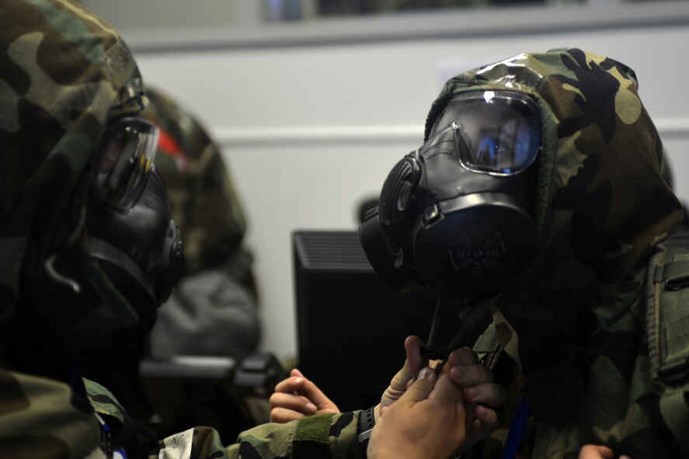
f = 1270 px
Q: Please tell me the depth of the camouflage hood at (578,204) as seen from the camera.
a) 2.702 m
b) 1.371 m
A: b) 1.371 m
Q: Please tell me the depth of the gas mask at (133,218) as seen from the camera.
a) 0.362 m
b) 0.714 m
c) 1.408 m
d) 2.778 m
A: c) 1.408 m
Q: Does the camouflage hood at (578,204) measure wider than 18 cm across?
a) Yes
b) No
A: a) Yes
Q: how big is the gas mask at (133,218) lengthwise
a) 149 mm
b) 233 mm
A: b) 233 mm
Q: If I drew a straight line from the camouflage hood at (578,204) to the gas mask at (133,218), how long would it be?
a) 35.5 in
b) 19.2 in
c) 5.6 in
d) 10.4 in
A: b) 19.2 in
